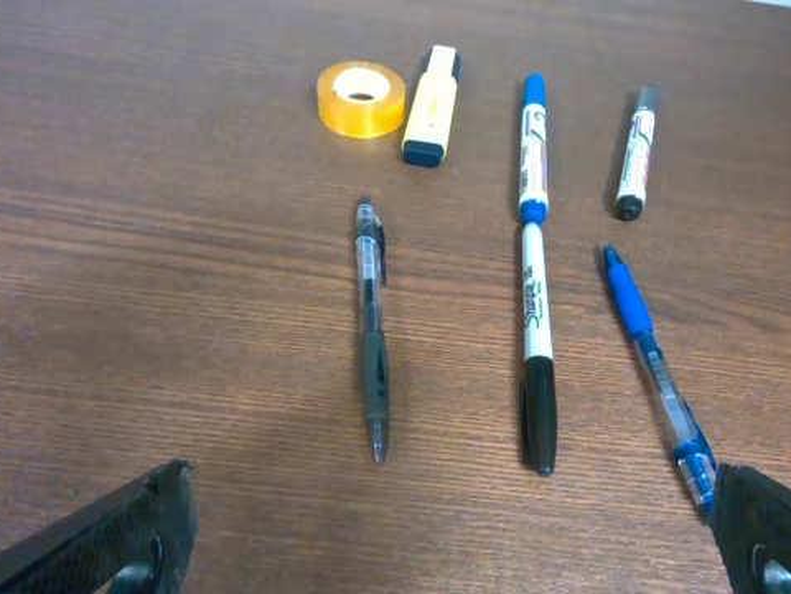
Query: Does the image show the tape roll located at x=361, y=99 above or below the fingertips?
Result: above
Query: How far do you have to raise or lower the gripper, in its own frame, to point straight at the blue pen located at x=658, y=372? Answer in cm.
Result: 6.2 down
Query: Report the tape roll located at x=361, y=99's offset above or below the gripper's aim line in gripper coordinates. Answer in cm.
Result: 4.4 up
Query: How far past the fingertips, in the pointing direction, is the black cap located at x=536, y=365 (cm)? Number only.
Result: 12.5
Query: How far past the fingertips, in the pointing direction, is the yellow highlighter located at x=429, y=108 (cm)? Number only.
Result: 27.7
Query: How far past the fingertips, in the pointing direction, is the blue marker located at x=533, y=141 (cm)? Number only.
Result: 26.1
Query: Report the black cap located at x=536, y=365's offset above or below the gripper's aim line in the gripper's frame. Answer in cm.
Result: 5.2 down
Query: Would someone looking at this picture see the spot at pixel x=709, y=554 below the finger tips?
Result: yes
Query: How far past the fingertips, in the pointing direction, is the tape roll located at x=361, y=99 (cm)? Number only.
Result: 27.6
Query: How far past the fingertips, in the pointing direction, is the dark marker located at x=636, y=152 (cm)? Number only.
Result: 26.5
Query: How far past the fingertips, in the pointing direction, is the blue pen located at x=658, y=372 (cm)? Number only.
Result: 13.6
